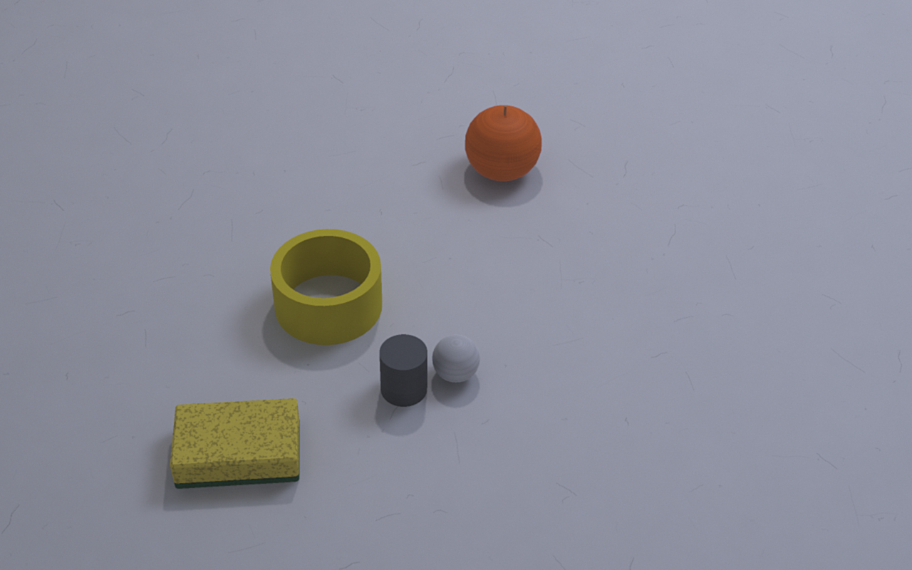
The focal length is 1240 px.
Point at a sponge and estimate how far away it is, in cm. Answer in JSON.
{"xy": [236, 443], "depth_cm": 94.1}
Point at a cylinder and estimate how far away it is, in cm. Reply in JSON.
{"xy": [403, 370], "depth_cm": 97.5}
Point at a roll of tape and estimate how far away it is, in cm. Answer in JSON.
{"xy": [326, 261], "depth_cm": 110.0}
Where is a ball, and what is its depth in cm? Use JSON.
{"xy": [456, 358], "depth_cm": 99.9}
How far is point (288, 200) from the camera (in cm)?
118.3
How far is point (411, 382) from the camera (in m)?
0.987
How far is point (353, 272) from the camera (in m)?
1.102
